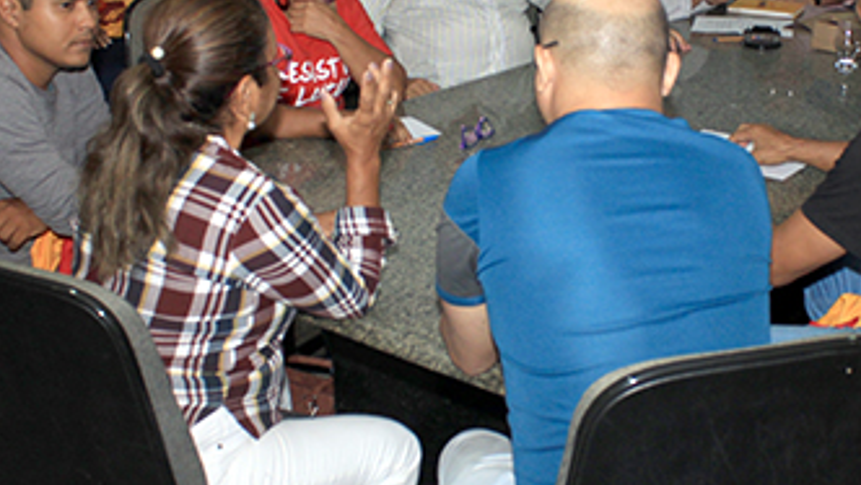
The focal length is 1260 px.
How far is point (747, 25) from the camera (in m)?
3.89
